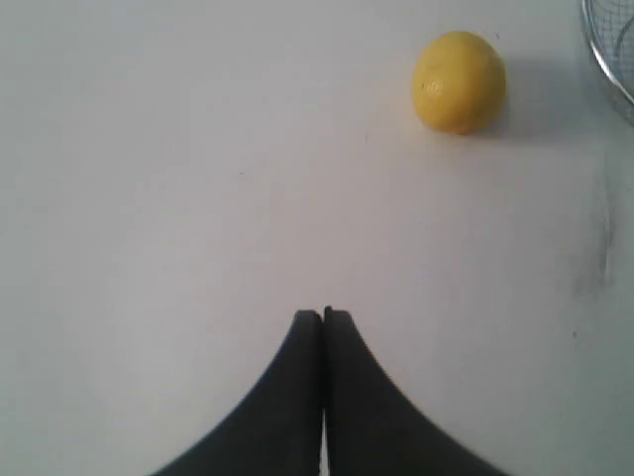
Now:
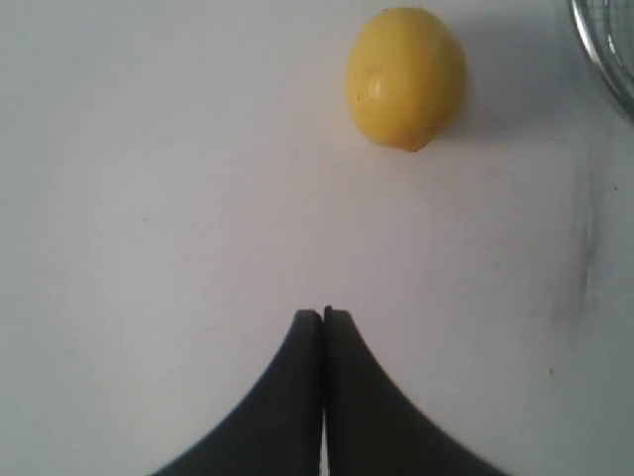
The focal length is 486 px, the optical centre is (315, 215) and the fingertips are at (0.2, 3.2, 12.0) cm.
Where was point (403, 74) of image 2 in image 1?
[459, 68]
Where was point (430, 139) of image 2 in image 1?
[476, 127]
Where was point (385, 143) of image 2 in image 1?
[439, 126]
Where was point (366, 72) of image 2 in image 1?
[429, 68]
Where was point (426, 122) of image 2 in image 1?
[474, 107]
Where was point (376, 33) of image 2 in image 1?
[439, 44]
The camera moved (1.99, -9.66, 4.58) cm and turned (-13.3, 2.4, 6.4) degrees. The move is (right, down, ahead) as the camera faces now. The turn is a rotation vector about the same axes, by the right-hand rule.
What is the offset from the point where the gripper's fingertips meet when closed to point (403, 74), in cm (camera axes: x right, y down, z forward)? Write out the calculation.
Match in image 1: (459, 68)
Lens distortion: small
With the camera's turn undone = (459, 68) rotated by (13.3, -2.4, -6.4) degrees = (426, -81)
Disparity in y = -81 - 74 = -155 px
Pixels from centre = -81 - 215 = -296 px
Depth = (focal length · move down - pixels from centre · move ahead) / disparity = (486 · (-9.66) - (-296) · 4.58) / (-155) = (-4694.76 - (-1355.68)) / (-155) = -3339.08 / (-155) = 21.5 cm
Right of the camera = (x - centre x) · depth / focal length = (403 - 315) · 21.5 / 486 = 3.9 cm
Down from the camera = (y - centre y) · depth / focal length = (74 - 215) · 21.5 / 486 = -6.2 cm
From the fingertips = (right, down, depth) - fingertips = (3.9, -6.2, 21.5) - (0.2, 3.2, 12.0) = (3.7, -9.4, 9.5) cm
If I closed now, would that point be between the fingertips? no
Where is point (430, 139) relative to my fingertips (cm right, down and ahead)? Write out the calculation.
Match in image 1: (476, 127)
Lens distortion: small
With the camera's turn undone = (476, 127) rotated by (13.3, -2.4, -6.4) degrees = (447, -13)
Disparity in y = -13 - 139 = -152 px
Pixels from centre = -13 - 215 = -228 px
Depth = (focal length · move down - pixels from centre · move ahead) / disparity = (486 · (-9.66) - (-228) · 4.58) / (-152) = (-4694.76 - (-1044.24)) / (-152) = -3650.52 / (-152) = 24.0 cm
Right of the camera = (x - centre x) · depth / focal length = (430 - 315) · 24.0 / 486 = 5.7 cm
Down from the camera = (y - centre y) · depth / focal length = (139 - 215) · 24.0 / 486 = -3.8 cm
From the fingertips = (right, down, depth) - fingertips = (5.7, -3.8, 24.0) - (0.2, 3.2, 12.0) = (5.5, -7.0, 12.0) cm
If I closed now, would that point be between the fingertips? no
